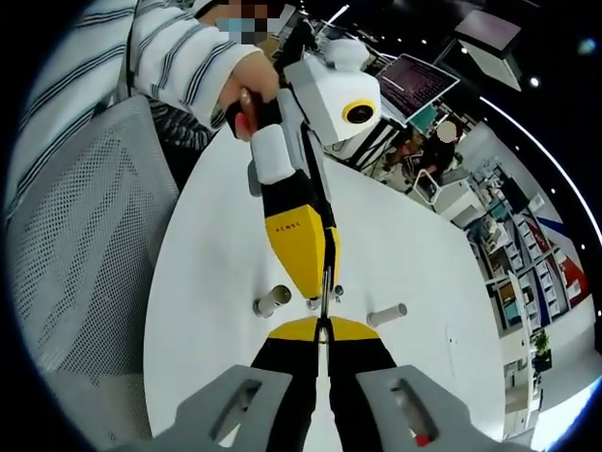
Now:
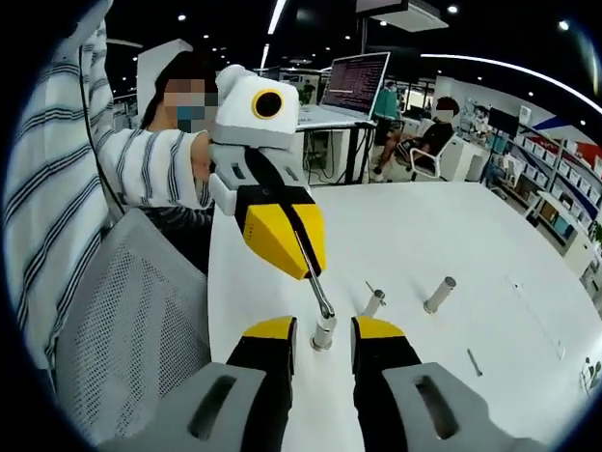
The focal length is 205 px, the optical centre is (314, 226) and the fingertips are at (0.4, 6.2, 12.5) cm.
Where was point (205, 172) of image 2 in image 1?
[237, 95]
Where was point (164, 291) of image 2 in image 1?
[132, 192]
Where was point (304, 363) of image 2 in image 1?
[239, 322]
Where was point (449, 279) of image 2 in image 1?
[402, 306]
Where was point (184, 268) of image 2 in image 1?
[163, 177]
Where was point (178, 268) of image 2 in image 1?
[157, 175]
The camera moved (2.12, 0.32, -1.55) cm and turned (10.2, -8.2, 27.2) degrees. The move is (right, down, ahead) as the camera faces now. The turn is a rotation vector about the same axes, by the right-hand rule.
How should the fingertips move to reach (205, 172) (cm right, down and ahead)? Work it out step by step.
In image 1: (237, 95)
Lens distortion: too large to triangulate
Estimated depth ~ 19.7 cm
Right of the camera ~ -12.0 cm
Down from the camera ~ -6.0 cm
Offset = (right, down, depth) - fingertips = (-12.0, -6.0, 19.7) - (0.4, 6.2, 12.5) = (-12.4, -12.2, 7.2) cm
Would the fingertips close on that exact spot? no
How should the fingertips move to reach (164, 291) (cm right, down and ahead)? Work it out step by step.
In image 1: (132, 192)
Lens distortion: too large to triangulate
Estimated depth ~ 20.0 cm
Right of the camera ~ -19.2 cm
Down from the camera ~ 8.2 cm
Offset = (right, down, depth) - fingertips = (-19.2, 8.2, 20.0) - (0.4, 6.2, 12.5) = (-19.6, 2.0, 7.5) cm
Would the fingertips close on that exact spot? no
